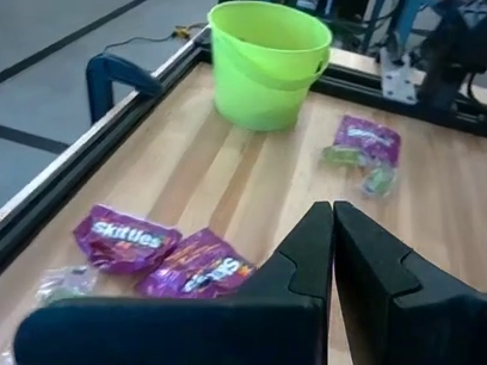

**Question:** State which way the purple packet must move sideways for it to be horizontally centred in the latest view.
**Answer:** right

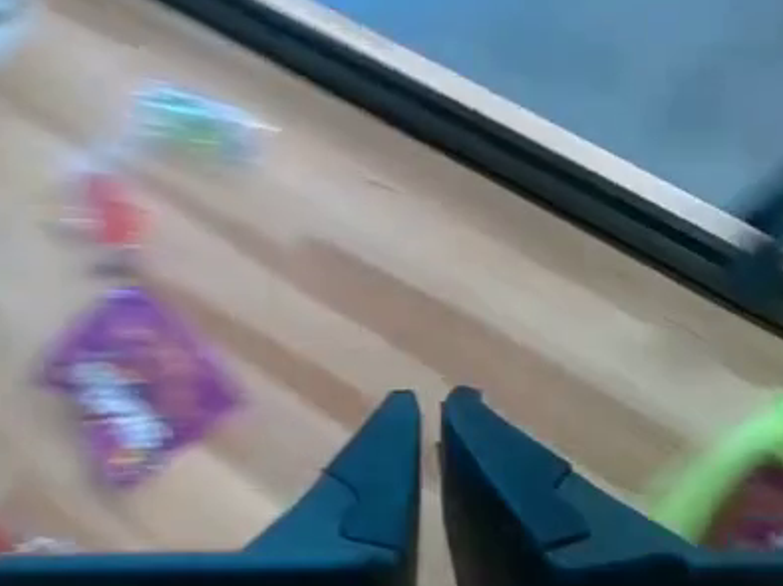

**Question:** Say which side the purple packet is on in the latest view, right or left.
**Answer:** left

